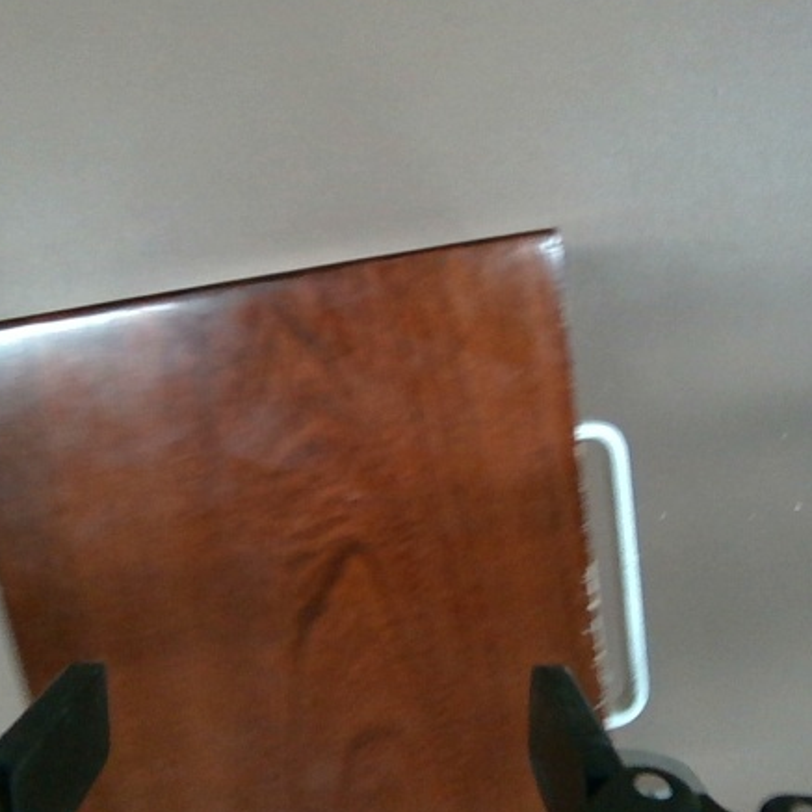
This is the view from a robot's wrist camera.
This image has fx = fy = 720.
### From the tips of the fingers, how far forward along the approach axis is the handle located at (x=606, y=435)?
13.8 in

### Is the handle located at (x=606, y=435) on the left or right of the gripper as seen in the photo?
right

